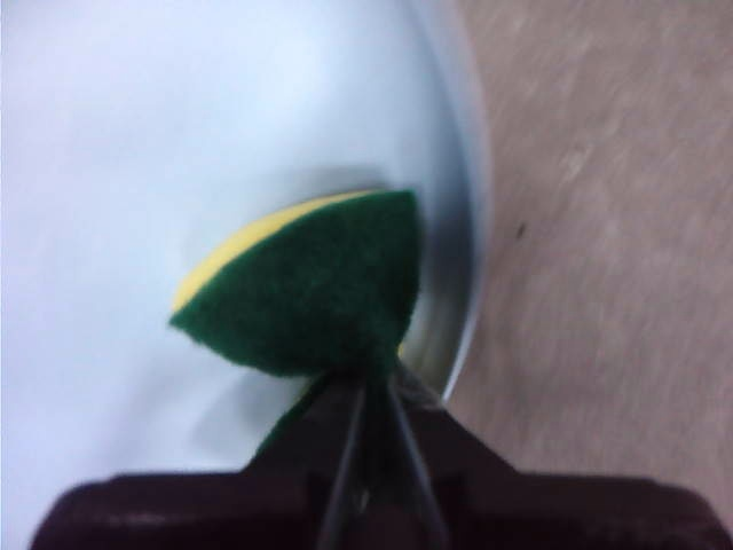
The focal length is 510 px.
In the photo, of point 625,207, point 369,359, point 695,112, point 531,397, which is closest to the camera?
point 369,359

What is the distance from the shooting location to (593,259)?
0.258 metres

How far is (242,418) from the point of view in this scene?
195 mm

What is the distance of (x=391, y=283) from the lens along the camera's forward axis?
5.41 inches

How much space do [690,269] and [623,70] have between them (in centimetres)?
11.2

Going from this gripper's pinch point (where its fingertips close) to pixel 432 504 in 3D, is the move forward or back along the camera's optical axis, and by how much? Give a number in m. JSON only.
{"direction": "back", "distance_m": 0.061}

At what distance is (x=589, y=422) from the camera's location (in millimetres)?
244

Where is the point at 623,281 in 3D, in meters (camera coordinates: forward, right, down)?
(0.261, 0.125, 0.004)

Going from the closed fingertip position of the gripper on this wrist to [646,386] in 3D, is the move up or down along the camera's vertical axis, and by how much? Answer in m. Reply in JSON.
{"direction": "down", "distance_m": 0.030}

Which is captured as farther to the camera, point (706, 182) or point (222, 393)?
point (706, 182)

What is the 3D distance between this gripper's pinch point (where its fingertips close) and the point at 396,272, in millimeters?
28

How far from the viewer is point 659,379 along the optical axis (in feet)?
0.845

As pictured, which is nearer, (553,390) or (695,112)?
(553,390)

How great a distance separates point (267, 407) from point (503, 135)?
0.551ft

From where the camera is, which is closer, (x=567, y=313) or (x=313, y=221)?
(x=313, y=221)

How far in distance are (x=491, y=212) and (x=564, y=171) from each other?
0.048 metres

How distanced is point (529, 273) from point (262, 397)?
0.444 ft

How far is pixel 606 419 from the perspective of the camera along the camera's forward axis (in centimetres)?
24.6

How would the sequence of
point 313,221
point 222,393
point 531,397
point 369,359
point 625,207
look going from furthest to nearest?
point 625,207
point 531,397
point 222,393
point 313,221
point 369,359

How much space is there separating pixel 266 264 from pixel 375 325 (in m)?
0.038

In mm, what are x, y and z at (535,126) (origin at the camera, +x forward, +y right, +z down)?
(260, 80, -74)

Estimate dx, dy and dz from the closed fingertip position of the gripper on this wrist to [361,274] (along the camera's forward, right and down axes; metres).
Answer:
(0.002, -0.004, -0.026)

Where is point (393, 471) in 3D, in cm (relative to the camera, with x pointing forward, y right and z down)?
(10.2, 0.4, 3.9)

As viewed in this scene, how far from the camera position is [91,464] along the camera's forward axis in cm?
18.5

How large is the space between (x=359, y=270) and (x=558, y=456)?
0.159 m

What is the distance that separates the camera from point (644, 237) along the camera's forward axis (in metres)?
0.268

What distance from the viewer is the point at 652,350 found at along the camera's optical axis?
0.259 metres
